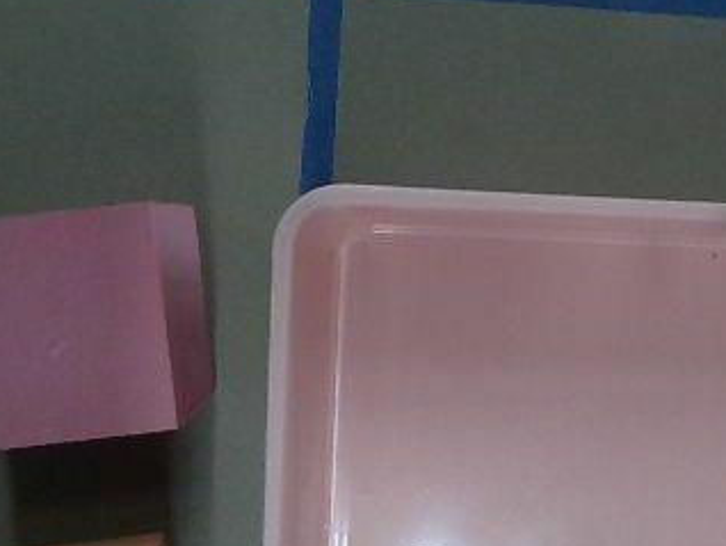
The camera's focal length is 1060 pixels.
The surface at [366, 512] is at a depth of 338 millimeters.
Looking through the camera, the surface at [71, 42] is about 333 millimeters away.
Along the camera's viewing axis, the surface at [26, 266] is 279 millimeters out.
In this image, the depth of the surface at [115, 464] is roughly 341 millimeters.
